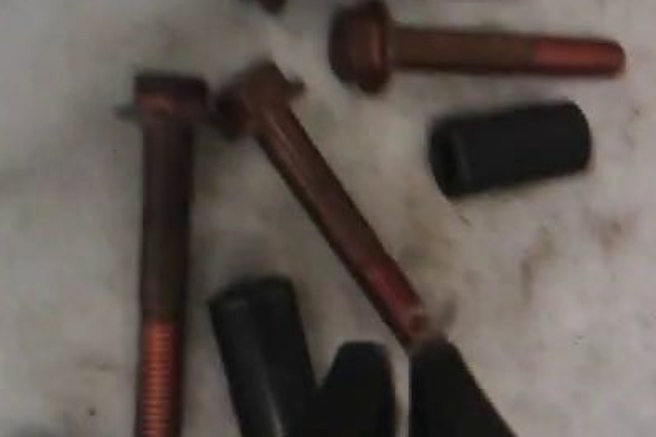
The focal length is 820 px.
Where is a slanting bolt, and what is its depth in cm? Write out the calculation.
Location: (324, 195)
Edge pixels: (232, 78), (426, 311)
Apparent span = √((426 - 232)² + (311 - 78)²) = 303 px
Actual span ≈ 6.7 cm
Depth = focal length · actual span / apparent span = 820 · 6.7 / 303 = 18.1 cm
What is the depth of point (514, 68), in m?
0.19
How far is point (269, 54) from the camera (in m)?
0.18
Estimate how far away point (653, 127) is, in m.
0.21
